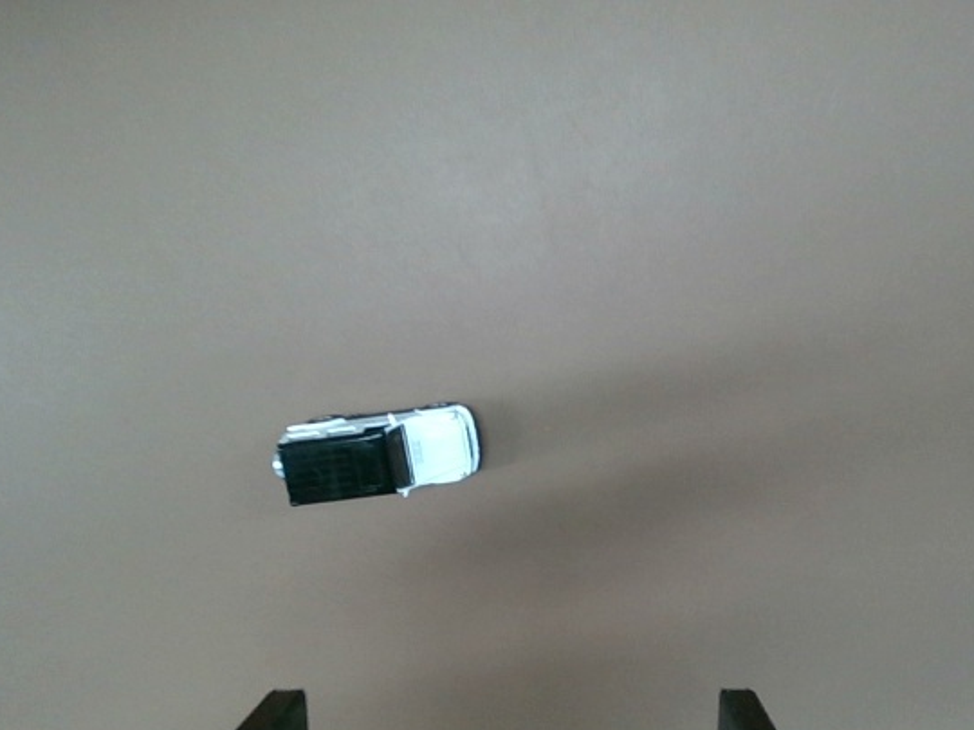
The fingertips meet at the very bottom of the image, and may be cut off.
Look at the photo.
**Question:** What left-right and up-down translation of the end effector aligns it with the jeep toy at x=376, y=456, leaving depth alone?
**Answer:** left: 4.2 in and up: 1.1 in

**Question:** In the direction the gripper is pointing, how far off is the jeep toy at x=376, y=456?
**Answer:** about 11.2 in

